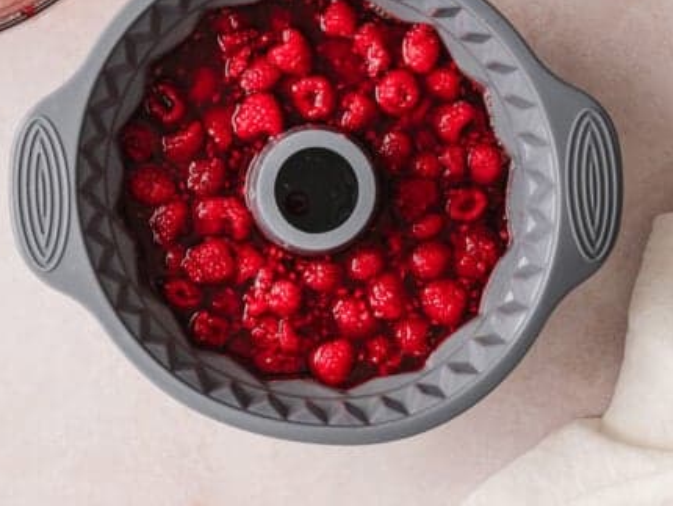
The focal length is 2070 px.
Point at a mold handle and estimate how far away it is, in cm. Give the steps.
Pixel: (584, 184)
Endpoints: (579, 90), (586, 278)
Span in pixels = sqrt((586 - 579)**2 + (278 - 90)**2) = 188 px
Actual span ~ 8.6 cm
Depth = focal length * actual span / span in pixels = 2070 * 8.6 / 188 = 94.7 cm
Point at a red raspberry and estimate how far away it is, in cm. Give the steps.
Pixel: (223, 218)
Endpoints: (194, 212), (251, 223)
Span in pixels = sqrt((251 - 194)**2 + (223 - 212)**2) = 58 px
Actual span ~ 2.7 cm
Depth = focal length * actual span / span in pixels = 2070 * 2.7 / 58 = 96.4 cm
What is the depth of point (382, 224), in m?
0.991
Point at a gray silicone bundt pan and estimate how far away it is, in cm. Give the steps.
Pixel: (476, 43)
Endpoints: (16, 169), (617, 207)
Span in pixels = sqrt((617 - 16)**2 + (207 - 169)**2) = 602 px
Actual span ~ 27.8 cm
Depth = focal length * actual span / span in pixels = 2070 * 27.8 / 602 = 95.6 cm
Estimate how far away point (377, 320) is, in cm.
98.6
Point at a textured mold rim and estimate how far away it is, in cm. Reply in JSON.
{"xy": [475, 334], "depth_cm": 97.6}
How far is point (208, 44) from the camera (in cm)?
98.8
